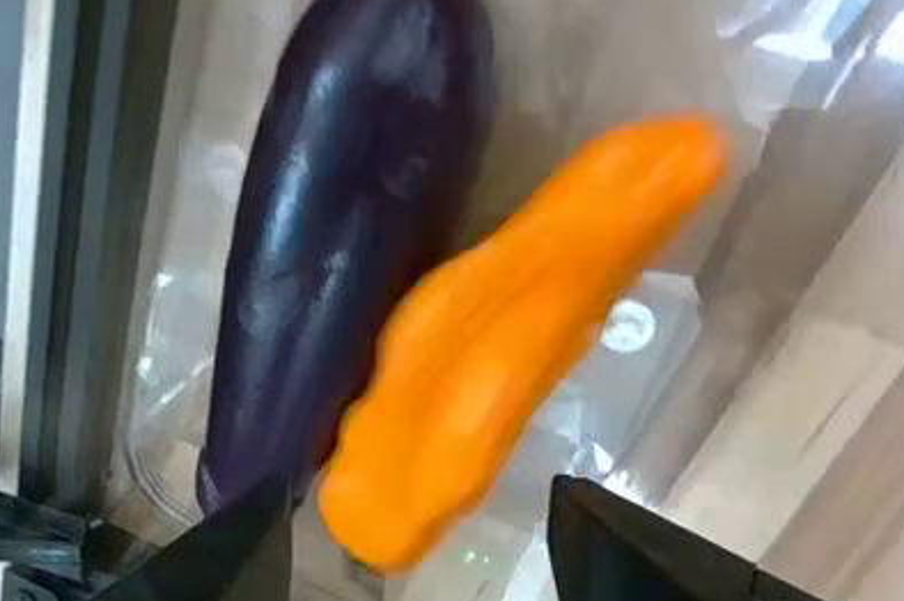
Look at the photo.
Is the orange carrot to the left or right of the purple eggplant in the image?
=> right
With the gripper fingers opening to 6.2 cm, is the orange carrot too wide to fit between them?
=> no
